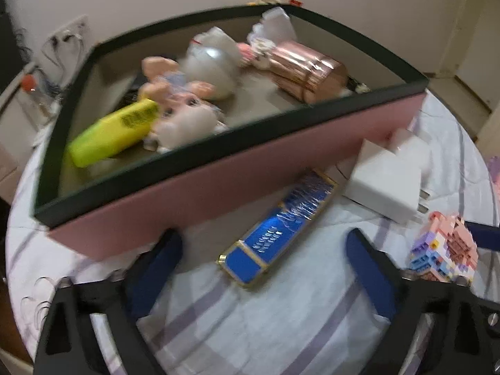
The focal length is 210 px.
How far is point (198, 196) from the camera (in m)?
0.10
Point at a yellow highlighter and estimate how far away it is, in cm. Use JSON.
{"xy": [119, 130], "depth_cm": 11.9}
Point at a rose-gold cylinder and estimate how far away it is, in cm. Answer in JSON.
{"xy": [310, 75], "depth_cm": 14.5}
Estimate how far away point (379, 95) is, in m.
0.11
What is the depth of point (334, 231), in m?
0.12
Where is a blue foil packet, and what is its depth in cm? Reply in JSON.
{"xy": [252, 254], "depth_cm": 9.7}
